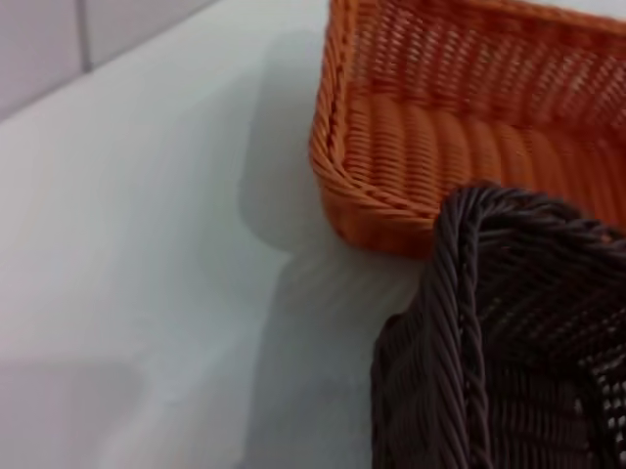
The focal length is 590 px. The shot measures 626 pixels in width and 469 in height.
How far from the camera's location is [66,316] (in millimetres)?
323

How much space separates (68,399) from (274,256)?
13.8 centimetres

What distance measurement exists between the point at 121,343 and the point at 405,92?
0.938ft

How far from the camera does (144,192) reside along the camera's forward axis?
1.247 ft

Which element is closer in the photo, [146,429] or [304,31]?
[146,429]

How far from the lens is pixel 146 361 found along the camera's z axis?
0.317 metres

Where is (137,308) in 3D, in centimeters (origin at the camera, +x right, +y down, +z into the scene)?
(-9.4, 4.0, 33.3)

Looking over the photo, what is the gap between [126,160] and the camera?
39.9 cm

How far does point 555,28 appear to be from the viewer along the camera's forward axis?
1.466ft

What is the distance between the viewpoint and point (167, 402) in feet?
1.009

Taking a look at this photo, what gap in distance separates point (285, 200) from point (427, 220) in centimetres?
11.0

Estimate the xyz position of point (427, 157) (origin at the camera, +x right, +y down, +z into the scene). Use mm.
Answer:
(88, -58, 432)

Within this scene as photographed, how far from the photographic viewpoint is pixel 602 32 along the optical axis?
0.444 metres

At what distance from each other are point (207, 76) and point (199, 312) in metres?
0.203

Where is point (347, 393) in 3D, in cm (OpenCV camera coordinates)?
(2.3, 8.6, 32.8)

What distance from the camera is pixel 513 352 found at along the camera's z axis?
13.66 inches

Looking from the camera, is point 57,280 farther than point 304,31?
No

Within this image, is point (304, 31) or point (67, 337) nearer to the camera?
point (67, 337)

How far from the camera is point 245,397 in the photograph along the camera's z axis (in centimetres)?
31.6

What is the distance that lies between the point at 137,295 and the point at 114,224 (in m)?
0.052

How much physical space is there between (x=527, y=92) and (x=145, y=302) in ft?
1.085
